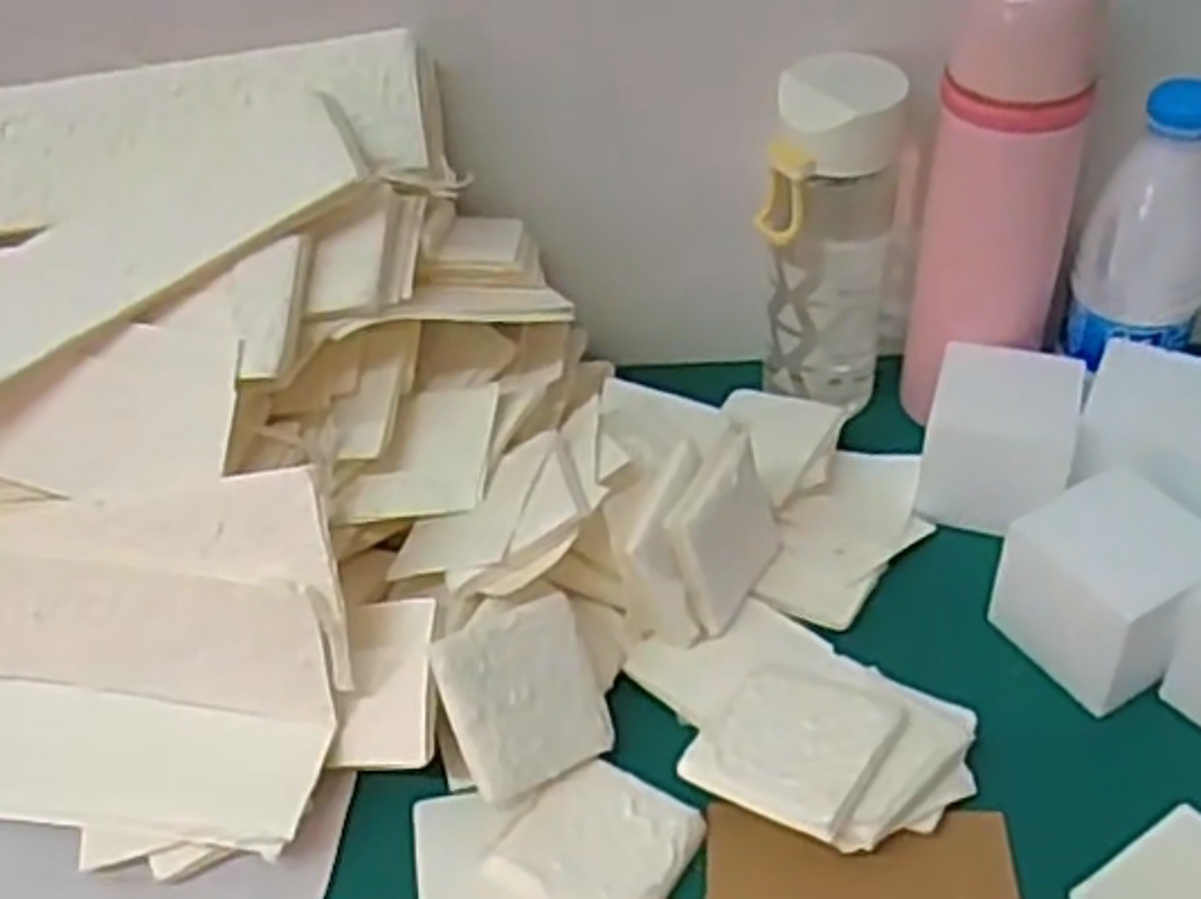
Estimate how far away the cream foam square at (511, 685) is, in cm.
52.3
